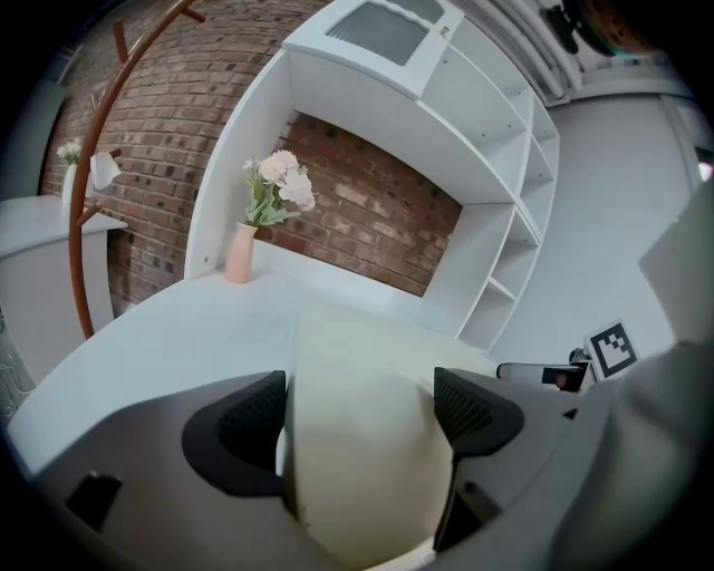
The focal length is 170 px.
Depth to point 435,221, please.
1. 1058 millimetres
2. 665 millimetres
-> 2
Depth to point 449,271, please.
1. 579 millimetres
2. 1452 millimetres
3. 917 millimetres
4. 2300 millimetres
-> 1
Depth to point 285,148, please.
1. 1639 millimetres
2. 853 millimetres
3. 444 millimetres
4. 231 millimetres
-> 3
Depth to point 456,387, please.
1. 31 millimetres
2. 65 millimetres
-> 2
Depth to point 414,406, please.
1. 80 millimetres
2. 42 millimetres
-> 1
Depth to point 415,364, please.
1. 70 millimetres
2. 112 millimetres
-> 2
